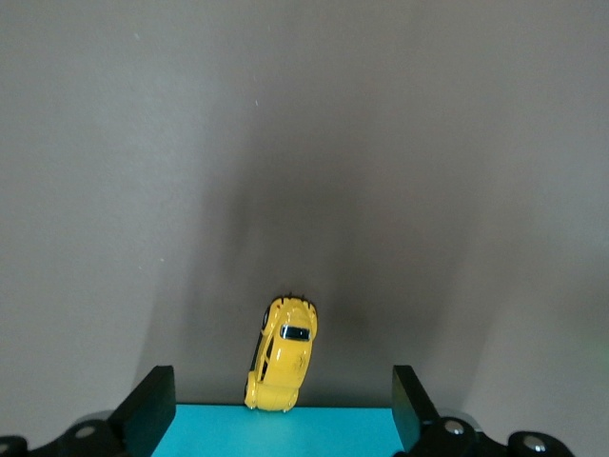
**what is distance of the spot at (237, 95) to the camera
[A] 139 millimeters
[B] 284 millimeters
[C] 1193 millimeters
[D] 582 millimeters**
[B]

**what is distance of the spot at (47, 396) to the camera
[A] 71 millimeters
[B] 145 millimeters
[C] 298 millimeters**
[C]

**what is distance of the spot at (305, 298) to the camera
[A] 694 millimeters
[B] 335 millimeters
[C] 78 millimeters
[D] 162 millimeters**
[B]

**what is distance of the spot at (574, 128) to the camera
[A] 182 millimeters
[B] 734 millimeters
[C] 366 millimeters**
[C]

